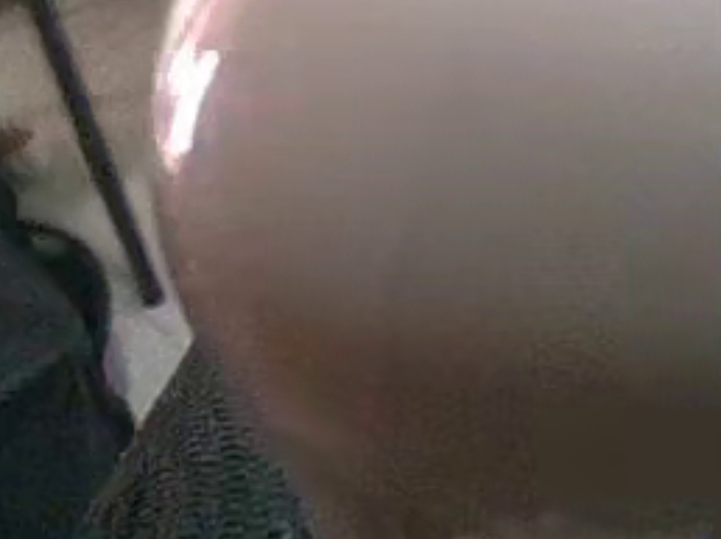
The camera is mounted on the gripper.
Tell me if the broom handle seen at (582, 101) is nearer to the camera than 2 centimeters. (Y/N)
N
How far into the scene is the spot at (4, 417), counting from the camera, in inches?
I'd say 32.9 inches.
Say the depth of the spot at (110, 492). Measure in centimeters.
Approximately 6.6 centimeters.
